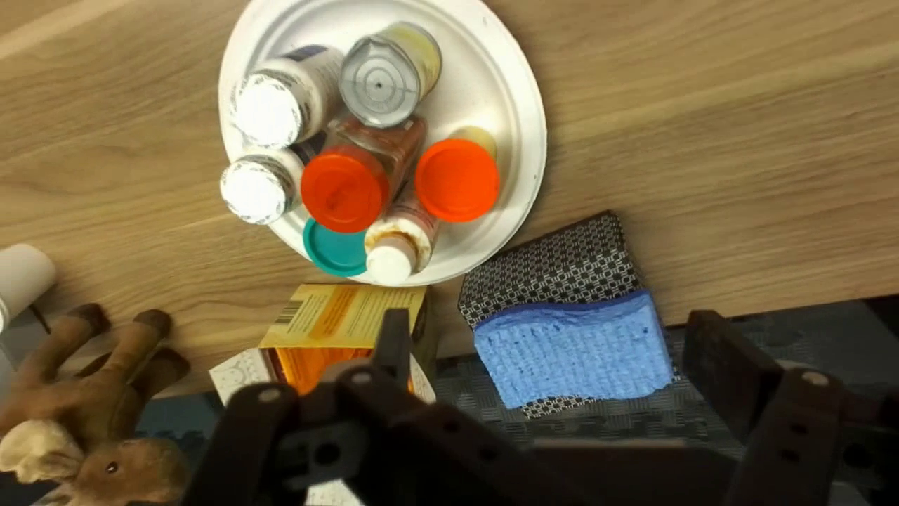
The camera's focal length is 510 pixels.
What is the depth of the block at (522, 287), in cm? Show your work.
Actual size ≈ 11.4 cm
Edges: (459, 311), (627, 248)
Size in the image = √((627 − 459)² + (311 − 248)²) = 179 px
Distance = focal length × actual size ÷ size in the image = 510 × 11.4 ÷ 179 = 32.5 cm
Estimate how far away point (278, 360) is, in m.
0.38
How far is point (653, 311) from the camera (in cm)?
29.8
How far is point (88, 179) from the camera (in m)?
0.41
